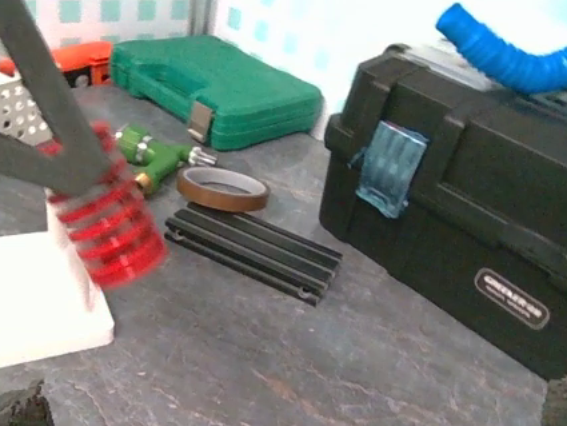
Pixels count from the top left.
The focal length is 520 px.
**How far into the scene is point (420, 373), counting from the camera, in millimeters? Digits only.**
391

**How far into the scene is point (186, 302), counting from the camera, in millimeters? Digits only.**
405

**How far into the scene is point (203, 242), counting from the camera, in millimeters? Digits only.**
452

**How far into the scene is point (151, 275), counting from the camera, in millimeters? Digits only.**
422

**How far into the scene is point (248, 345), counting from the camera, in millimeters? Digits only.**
381

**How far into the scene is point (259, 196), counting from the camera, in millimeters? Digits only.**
501

